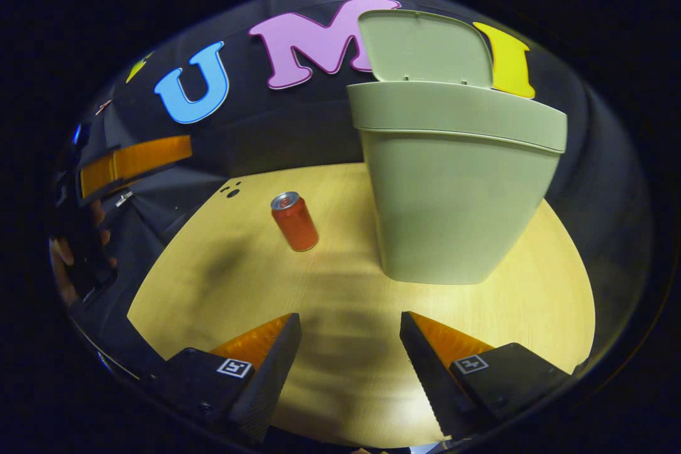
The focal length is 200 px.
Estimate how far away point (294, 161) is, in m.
0.64
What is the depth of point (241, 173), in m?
0.72
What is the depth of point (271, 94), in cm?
37.4
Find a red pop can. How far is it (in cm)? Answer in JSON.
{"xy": [289, 210], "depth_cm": 32.0}
